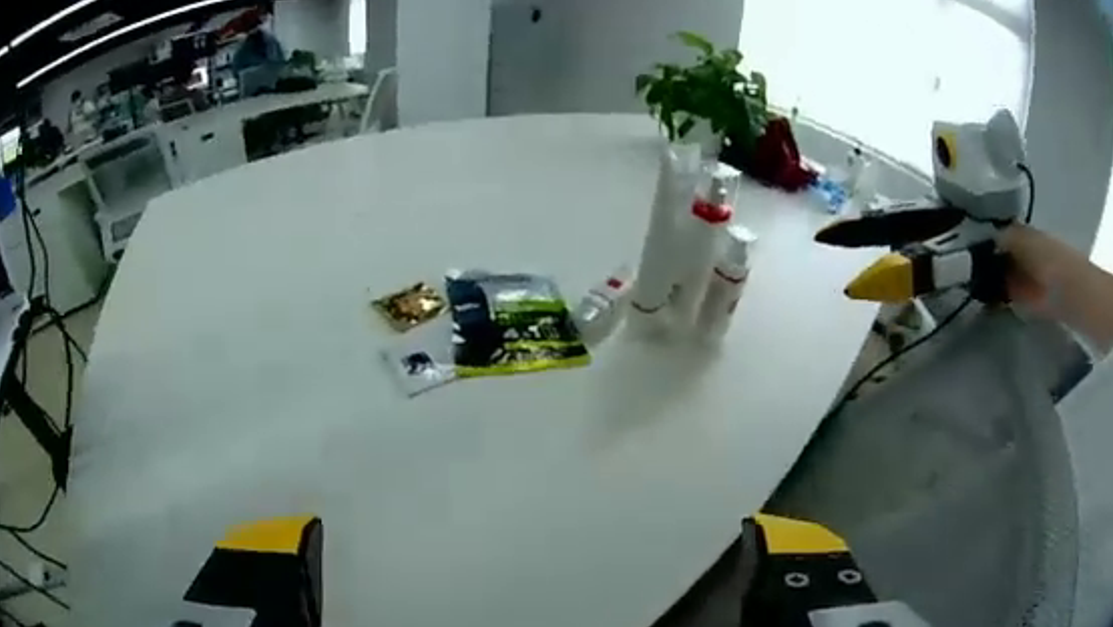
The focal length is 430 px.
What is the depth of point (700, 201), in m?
0.355
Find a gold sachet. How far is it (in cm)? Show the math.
Pixel: (404, 304)
Opposite edges: (384, 317), (440, 293)
Size in pixels = sqrt((440 - 384)^2 + (317 - 293)^2) = 61 px
Real size ≈ 6.3 cm
Distance = focal length * real size / size in pixels = 430 * 6.3 / 61 = 44.4 cm
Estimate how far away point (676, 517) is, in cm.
25.7
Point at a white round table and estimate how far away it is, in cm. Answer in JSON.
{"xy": [274, 352], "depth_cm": 35.4}
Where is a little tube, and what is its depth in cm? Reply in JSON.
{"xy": [601, 304], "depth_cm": 39.9}
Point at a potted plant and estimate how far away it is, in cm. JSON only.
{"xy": [704, 81], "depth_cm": 85.4}
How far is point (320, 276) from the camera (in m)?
0.460
